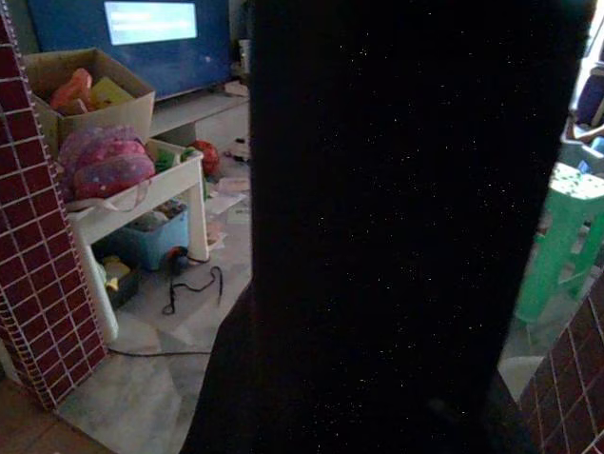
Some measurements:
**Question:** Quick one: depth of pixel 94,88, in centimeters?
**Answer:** Approx. 110.9 centimeters.

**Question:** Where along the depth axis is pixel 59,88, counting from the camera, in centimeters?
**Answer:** Approx. 100.2 centimeters.

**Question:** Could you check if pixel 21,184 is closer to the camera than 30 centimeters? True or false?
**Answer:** False.

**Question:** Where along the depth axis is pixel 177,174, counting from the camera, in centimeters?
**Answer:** Approx. 107.7 centimeters.

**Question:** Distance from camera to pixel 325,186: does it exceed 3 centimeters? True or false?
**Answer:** True.

